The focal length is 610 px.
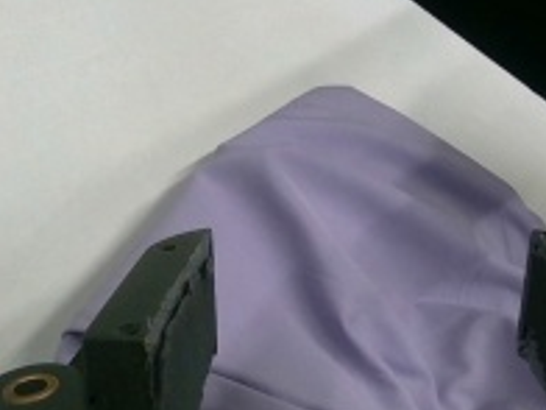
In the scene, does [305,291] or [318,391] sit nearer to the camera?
[318,391]

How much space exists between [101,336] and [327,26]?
0.32 meters

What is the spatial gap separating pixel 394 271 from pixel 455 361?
3.8 centimetres

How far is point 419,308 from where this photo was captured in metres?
0.19

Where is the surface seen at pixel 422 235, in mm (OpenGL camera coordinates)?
(54, -11, -213)

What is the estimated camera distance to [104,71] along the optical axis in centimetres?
24.7

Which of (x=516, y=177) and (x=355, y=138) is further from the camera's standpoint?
(x=516, y=177)

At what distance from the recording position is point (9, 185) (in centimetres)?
19.2

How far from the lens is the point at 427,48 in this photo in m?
0.40

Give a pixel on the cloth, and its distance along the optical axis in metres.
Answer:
(383, 238), 0.209 metres

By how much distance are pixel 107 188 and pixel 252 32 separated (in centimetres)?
14.3

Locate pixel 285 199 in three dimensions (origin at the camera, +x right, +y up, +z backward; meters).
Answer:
(0.004, 0.002, -0.190)

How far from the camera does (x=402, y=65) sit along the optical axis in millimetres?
367

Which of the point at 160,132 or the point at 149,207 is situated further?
the point at 160,132

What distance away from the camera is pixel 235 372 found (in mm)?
157

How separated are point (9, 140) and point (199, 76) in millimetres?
93

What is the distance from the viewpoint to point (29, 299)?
169 mm

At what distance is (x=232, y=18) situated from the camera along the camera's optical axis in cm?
31.6
